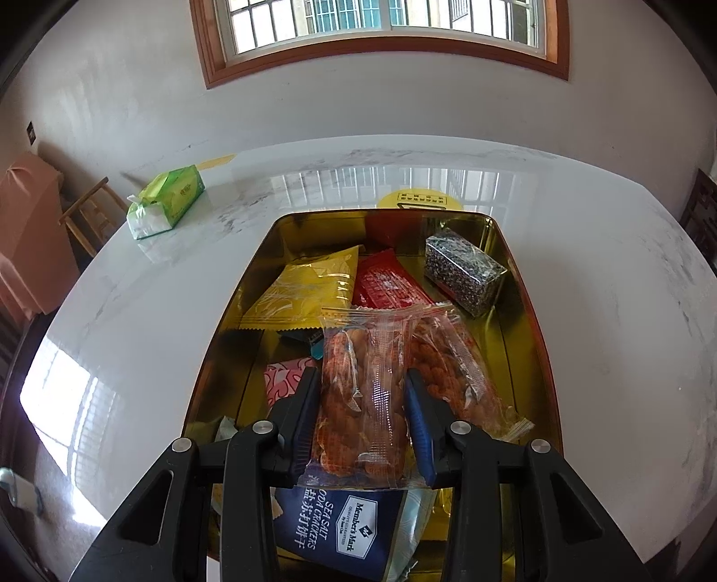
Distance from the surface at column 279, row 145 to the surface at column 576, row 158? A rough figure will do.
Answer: They're about 131 cm apart.
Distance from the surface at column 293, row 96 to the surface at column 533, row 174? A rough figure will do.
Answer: They're about 96 cm apart.
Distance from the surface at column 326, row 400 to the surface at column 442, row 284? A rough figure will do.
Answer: They're about 14 cm apart.
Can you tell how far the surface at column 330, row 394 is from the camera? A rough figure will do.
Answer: 11 cm.
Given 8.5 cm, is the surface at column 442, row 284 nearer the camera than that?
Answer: No
